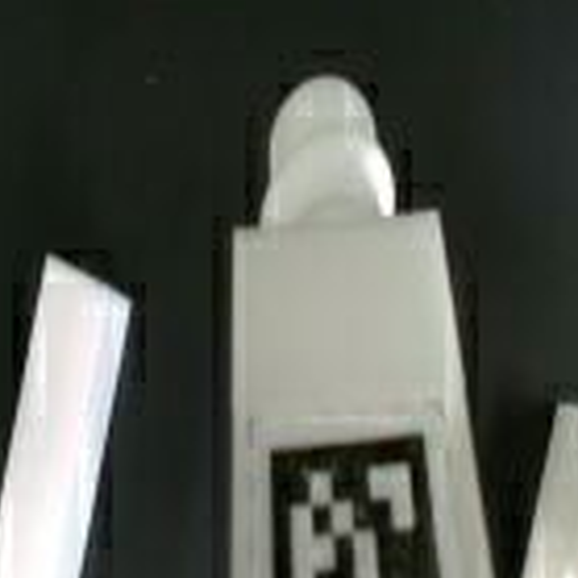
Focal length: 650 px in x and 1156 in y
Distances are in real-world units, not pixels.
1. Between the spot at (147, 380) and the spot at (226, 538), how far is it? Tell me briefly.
That's roughly 43 millimetres.
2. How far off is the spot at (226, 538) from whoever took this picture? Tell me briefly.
238 millimetres from the camera.
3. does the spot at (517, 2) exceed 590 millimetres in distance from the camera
no
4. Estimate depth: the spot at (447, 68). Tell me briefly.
About 248 millimetres.
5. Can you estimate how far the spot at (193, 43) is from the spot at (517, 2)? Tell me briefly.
roughly 123 millimetres
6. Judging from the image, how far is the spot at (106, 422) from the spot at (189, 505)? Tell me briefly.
I get 34 millimetres.
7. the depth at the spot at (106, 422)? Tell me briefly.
About 235 millimetres from the camera.
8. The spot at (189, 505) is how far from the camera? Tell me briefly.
238 millimetres, roughly.
